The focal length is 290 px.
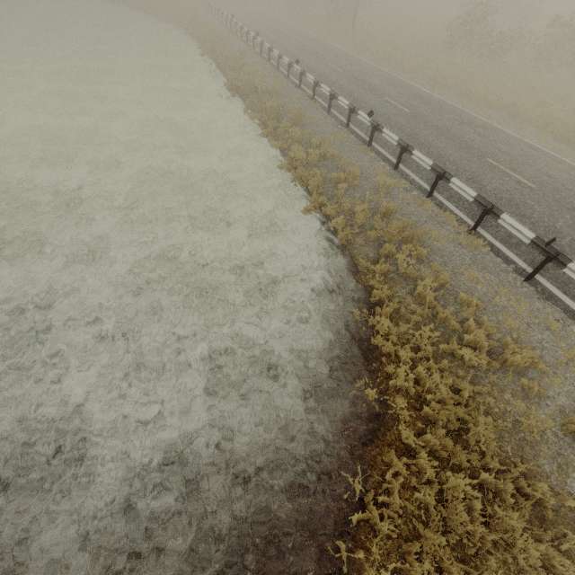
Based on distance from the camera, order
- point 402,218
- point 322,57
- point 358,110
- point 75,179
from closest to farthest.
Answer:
point 402,218 → point 75,179 → point 358,110 → point 322,57

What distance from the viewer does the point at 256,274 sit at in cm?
785

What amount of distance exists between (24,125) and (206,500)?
18181 millimetres

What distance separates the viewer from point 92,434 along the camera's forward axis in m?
5.09

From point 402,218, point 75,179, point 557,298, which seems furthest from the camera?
point 75,179

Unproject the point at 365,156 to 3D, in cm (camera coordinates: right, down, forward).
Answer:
(318, -535, 1177)

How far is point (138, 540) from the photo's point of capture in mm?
4184

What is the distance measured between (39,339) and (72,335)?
0.65 m

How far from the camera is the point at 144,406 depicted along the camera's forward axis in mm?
5453

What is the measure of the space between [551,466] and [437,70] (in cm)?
2543

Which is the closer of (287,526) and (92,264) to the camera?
(287,526)

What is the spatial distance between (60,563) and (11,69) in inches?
1125

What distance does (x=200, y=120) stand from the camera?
587 inches

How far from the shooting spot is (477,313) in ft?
21.2

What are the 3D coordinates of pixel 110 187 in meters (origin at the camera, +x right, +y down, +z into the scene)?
(-6.47, -3.65, 10.48)

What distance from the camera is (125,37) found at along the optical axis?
2664 cm

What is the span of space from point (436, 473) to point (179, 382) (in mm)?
4902

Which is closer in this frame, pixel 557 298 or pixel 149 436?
pixel 149 436

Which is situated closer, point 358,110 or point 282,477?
point 282,477

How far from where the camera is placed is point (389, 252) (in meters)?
7.89

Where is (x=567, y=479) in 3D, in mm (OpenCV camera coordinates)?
(4544, 3114, 4668)

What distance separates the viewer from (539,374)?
19.1 ft
